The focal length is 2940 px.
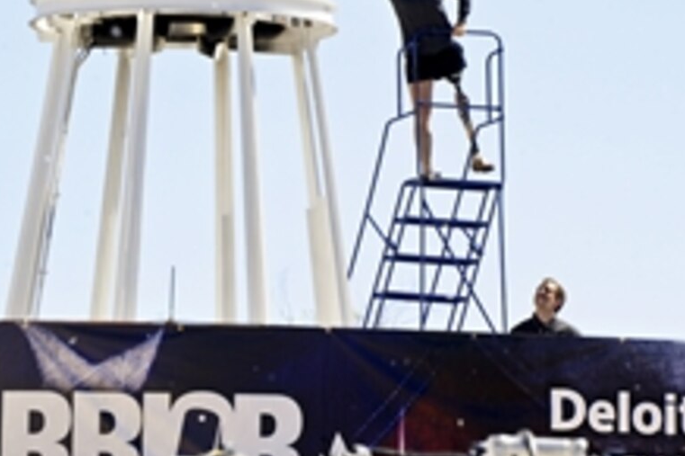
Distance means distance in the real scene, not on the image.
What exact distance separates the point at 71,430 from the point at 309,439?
1.68 metres

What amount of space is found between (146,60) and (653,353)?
531 centimetres

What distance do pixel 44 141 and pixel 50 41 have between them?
103cm

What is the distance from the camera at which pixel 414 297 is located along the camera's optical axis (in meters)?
23.5

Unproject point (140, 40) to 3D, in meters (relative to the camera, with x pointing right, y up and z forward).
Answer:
(-1.66, 1.55, 24.18)

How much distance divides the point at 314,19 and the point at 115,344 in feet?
18.5

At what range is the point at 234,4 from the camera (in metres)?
24.5

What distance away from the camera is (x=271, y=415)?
20.4 metres

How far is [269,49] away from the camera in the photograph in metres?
25.6

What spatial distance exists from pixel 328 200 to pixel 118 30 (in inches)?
95.1

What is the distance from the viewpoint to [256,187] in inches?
967

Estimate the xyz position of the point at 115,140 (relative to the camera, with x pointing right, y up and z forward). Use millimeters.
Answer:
(-1998, 769, 25865)

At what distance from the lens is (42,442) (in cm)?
2004

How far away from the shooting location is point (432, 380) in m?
20.8

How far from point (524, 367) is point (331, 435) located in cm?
151

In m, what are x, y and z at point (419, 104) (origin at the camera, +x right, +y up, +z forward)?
(0.61, 0.99, 23.55)

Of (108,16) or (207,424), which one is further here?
(108,16)

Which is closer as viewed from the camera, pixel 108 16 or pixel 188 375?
pixel 188 375

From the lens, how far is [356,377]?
20690mm

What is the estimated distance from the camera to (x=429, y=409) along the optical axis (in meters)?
20.8

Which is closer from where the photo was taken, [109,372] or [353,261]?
[109,372]
